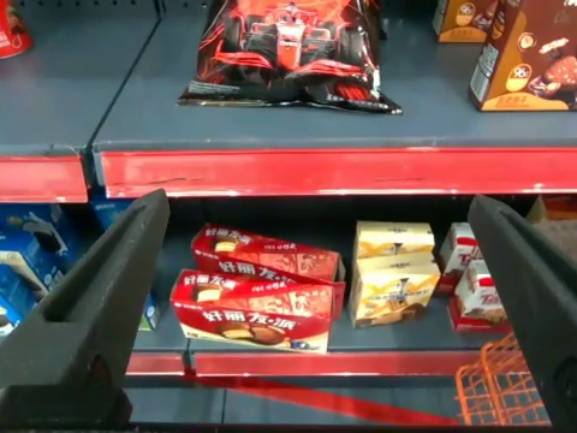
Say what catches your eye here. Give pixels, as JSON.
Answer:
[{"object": "orange wire basket", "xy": [500, 385]}]

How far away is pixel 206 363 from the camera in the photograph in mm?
670

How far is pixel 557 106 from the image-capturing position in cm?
38.5

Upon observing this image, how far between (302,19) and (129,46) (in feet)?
0.845

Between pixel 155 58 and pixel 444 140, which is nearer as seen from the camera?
pixel 444 140

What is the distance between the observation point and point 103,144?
1.145 feet

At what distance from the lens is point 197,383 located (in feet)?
2.365

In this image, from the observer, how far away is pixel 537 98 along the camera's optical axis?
37.8 cm

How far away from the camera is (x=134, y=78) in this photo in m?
0.426

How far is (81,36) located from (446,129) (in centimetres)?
45.5

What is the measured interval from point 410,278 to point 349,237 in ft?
0.532

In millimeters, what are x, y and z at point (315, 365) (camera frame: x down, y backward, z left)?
(259, -680, -48)

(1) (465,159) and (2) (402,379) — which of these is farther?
(2) (402,379)

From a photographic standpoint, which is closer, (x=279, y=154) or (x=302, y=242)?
(x=279, y=154)

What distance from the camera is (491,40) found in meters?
0.362

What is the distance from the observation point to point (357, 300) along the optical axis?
67.4 centimetres

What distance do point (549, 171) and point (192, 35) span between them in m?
0.438

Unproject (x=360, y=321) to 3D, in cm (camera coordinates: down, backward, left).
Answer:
(18.8, -69.5, -12.8)
